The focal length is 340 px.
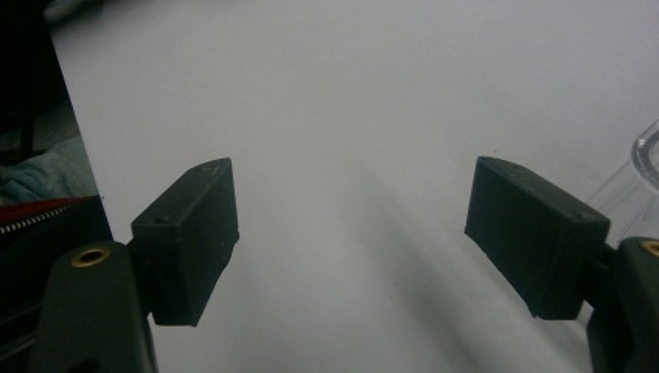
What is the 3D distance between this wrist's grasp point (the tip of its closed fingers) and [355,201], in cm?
5.2

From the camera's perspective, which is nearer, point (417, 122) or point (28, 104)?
point (417, 122)

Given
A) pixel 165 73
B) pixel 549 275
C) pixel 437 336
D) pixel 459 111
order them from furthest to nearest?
pixel 165 73
pixel 459 111
pixel 437 336
pixel 549 275

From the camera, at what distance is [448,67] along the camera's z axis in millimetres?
190

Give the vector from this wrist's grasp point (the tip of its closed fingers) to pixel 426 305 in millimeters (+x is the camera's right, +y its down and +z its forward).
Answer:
(31, 39, 23)

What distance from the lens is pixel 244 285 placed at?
0.517 ft

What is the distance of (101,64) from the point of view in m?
0.27

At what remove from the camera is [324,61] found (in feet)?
0.70

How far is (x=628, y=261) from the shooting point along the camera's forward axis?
0.06 metres

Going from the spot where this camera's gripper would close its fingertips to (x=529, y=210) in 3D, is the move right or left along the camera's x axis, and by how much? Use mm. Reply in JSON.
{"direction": "right", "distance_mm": 38}

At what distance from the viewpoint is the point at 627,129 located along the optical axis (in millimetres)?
150

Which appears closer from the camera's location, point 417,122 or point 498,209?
point 498,209

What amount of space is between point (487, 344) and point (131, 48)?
31.6cm

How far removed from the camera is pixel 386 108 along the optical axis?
18.6 cm

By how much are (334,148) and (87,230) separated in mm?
156

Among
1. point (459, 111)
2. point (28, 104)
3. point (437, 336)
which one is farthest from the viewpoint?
point (28, 104)

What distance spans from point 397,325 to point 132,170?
0.589ft

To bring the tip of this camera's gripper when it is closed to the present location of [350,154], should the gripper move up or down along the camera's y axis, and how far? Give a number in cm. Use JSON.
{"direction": "up", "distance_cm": 2.5}

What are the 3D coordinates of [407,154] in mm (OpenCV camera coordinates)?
(40, -16, 169)

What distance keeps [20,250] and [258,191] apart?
0.425ft

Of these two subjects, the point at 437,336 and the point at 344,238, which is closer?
the point at 437,336

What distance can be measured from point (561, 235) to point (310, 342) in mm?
104

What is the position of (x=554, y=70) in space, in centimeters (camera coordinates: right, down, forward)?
(11.7, -6.0, 17.3)

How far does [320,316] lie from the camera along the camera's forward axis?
14.3 centimetres

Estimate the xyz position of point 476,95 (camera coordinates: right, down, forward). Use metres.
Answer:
(0.078, -0.048, 0.177)

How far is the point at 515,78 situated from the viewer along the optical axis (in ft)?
0.58

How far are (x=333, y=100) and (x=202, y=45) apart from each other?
125mm
